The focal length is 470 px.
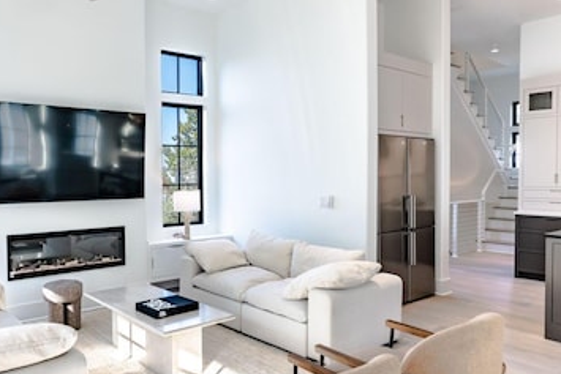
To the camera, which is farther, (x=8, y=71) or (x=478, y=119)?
(x=478, y=119)

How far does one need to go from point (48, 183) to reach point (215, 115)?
105 inches

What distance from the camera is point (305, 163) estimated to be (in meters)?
5.46

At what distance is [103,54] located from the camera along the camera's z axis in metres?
4.99

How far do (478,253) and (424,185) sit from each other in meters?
4.01

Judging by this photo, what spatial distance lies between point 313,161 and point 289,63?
1197 millimetres

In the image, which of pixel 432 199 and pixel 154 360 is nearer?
pixel 154 360

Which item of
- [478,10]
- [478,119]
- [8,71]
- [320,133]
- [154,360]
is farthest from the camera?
[478,119]

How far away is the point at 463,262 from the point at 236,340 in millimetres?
5316

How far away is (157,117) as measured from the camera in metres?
5.80

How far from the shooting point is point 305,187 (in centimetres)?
546

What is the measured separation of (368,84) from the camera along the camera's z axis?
16.1ft

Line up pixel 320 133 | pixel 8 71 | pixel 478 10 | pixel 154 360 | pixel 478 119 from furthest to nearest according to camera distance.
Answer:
pixel 478 119
pixel 478 10
pixel 320 133
pixel 8 71
pixel 154 360

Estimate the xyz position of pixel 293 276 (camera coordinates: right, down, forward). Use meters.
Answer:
(0.10, 0.89, 4.72)

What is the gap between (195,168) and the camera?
21.1ft

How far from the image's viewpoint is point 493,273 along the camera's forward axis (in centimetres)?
743

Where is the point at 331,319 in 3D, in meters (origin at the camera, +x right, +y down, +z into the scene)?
(0.35, 1.00, 3.64)

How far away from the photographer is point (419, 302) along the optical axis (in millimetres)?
5704

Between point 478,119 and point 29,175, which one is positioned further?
point 478,119

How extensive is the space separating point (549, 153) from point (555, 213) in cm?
84

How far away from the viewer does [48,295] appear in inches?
157

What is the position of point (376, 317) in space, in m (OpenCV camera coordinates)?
(0.76, 1.08, 4.06)

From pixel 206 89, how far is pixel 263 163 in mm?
1436
